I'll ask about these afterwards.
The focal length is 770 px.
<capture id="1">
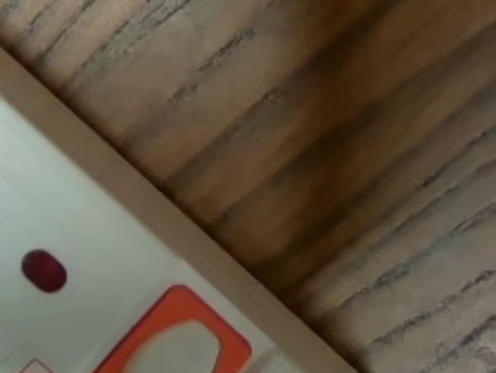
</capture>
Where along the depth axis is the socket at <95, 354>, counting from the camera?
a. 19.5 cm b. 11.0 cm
b. 11.0 cm
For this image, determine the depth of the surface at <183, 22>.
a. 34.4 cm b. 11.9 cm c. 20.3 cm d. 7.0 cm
b. 11.9 cm
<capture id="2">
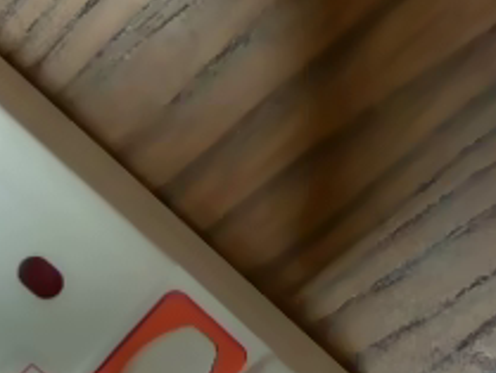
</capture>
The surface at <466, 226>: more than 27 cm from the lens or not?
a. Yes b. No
b. No
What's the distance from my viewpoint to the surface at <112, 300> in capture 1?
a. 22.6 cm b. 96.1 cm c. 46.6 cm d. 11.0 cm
d. 11.0 cm
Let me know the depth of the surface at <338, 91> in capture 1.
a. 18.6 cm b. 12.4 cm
b. 12.4 cm
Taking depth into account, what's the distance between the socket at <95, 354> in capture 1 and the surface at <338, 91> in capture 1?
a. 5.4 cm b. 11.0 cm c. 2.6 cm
a. 5.4 cm
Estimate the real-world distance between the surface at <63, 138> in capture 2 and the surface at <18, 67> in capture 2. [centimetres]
1.7 cm.
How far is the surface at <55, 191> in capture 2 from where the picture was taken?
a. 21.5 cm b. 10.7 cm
b. 10.7 cm
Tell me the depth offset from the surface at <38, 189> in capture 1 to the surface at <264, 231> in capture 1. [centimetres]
2.5 cm.
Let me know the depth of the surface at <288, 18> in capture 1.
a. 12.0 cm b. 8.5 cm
a. 12.0 cm
